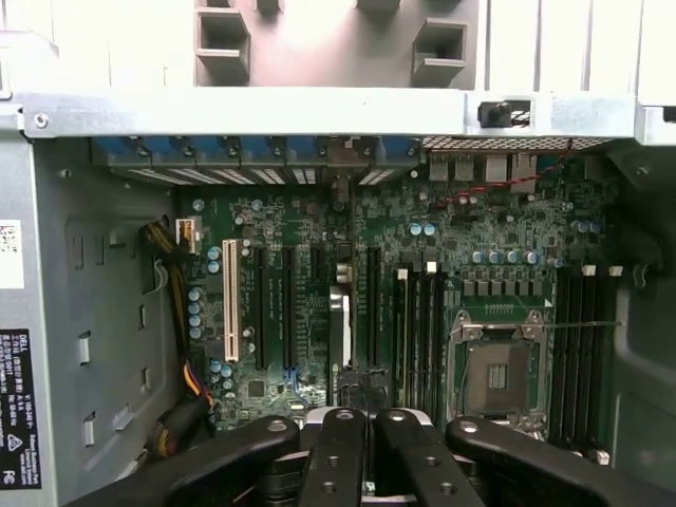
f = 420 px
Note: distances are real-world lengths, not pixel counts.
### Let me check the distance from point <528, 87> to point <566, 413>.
The distance is about 255 mm.

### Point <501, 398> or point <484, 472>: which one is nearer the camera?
Going with point <484, 472>.

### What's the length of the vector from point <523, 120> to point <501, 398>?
Somewhere around 234 mm.

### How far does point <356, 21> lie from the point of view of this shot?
Its depth is about 306 mm.

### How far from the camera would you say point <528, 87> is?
Maybe 320 mm.

